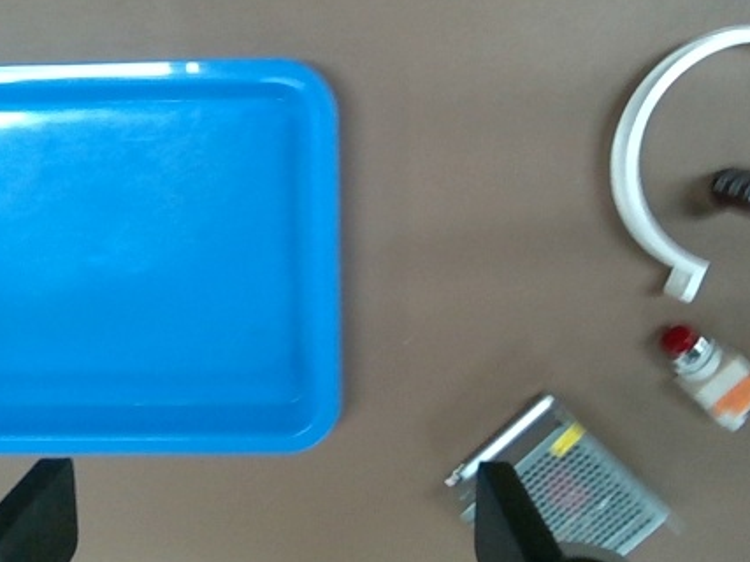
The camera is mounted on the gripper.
Query: For the next grasp on the blue tray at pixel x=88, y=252, shift left or shift right?
Result: Left.
Query: From the fingertips, how far forward (along the gripper axis) is the blue tray, in m?
Result: 0.310 m.
Query: In the eye-in-hand camera, how far vertically is the blue tray from the gripper's approach line, in m?
Result: Up 0.028 m.
